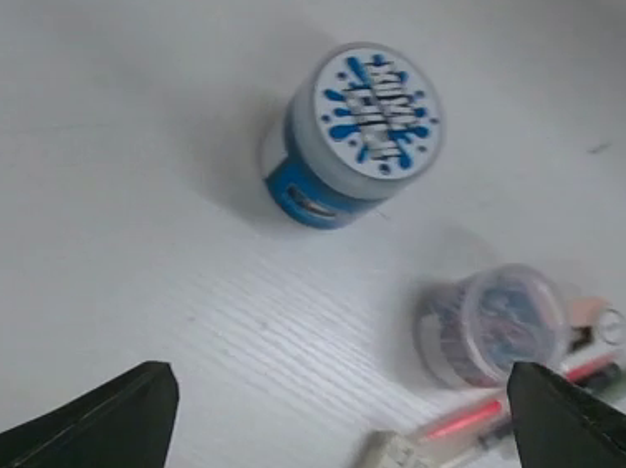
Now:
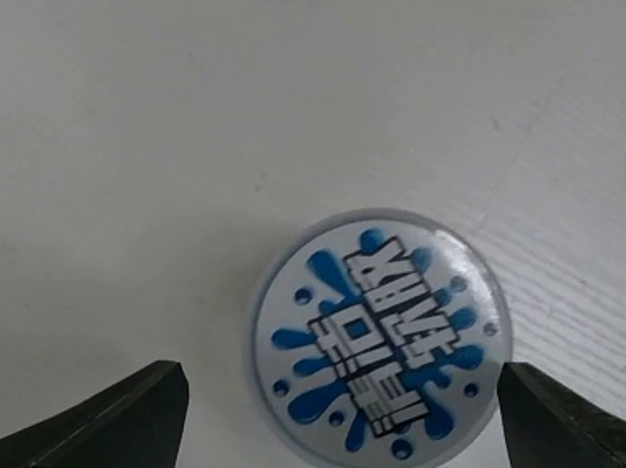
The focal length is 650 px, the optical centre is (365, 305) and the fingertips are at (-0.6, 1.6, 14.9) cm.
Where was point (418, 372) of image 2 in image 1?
[396, 132]
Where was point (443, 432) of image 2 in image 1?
[406, 167]
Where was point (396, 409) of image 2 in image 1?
[383, 147]
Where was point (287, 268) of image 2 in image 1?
[332, 61]
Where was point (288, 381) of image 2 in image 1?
[330, 116]
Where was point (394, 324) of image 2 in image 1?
[386, 105]
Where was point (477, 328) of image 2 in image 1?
[427, 119]
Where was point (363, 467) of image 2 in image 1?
[365, 174]
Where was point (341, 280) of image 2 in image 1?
[362, 74]
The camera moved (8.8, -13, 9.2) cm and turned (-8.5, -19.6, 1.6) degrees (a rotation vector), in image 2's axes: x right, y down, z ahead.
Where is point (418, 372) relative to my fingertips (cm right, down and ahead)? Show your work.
Match in image 1: (396, 132)
Lens distortion: small
Corrected for the turn = (396, 132) rotated by (8.5, 19.6, -1.6) degrees = (634, -1)
Shift in y = -1 - 372 = -373 px
Pixels from centre = -1 - 305 = -306 px
Depth = (focal length * move down - pixels from centre * move ahead) / shift = (650 * (-13) - (-306) * 9.2) / (-373) = (-8450 - (-2815.2)) / (-373) = -5634.8 / (-373) = 15.1 cm
Right of the camera = (x - centre x) * depth / focal length = (418 - 365) * 15.1 / 650 = 1.2 cm
Down from the camera = (y - centre y) * depth / focal length = (372 - 305) * 15.1 / 650 = 1.6 cm
Offset = (right, down, depth) - fingertips = (1.2, 1.6, 15.1) - (-0.6, 1.6, 14.9) = (1.8, 0.0, 0.2) cm
Between the fingers? yes
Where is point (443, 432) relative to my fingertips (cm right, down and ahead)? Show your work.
Match in image 1: (406, 167)
Lens distortion: small
Corrected for the turn = (406, 167) rotated by (8.5, 19.6, -1.6) degrees = (646, 39)
Shift in y = 39 - 432 = -393 px
Pixels from centre = 39 - 305 = -266 px
Depth = (focal length * move down - pixels from centre * move ahead) / shift = (650 * (-13) - (-266) * 9.2) / (-393) = (-8450 - (-2447.2)) / (-393) = -6002.8 / (-393) = 15.3 cm
Right of the camera = (x - centre x) * depth / focal length = (443 - 365) * 15.3 / 650 = 1.8 cm
Down from the camera = (y - centre y) * depth / focal length = (432 - 305) * 15.3 / 650 = 3.0 cm
Offset = (right, down, depth) - fingertips = (1.8, 3.0, 15.3) - (-0.6, 1.6, 14.9) = (2.4, 1.4, 0.4) cm
Between the fingers? maybe
